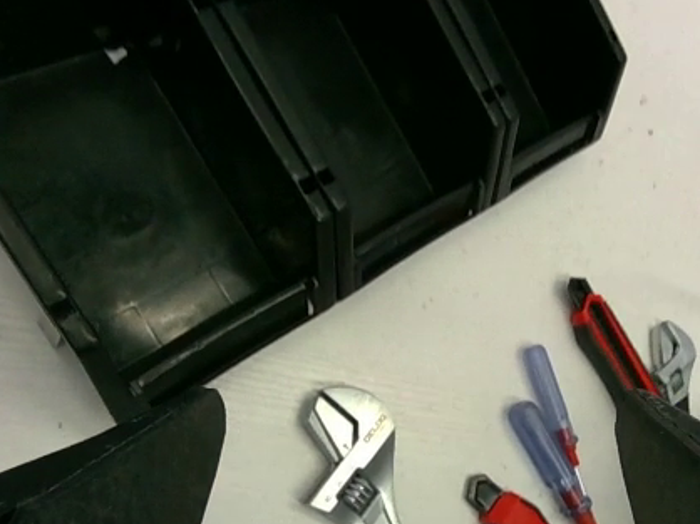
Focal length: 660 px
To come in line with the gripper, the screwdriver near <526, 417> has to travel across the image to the left.
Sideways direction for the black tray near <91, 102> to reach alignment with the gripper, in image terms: right.
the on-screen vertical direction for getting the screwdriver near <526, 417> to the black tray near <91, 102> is up
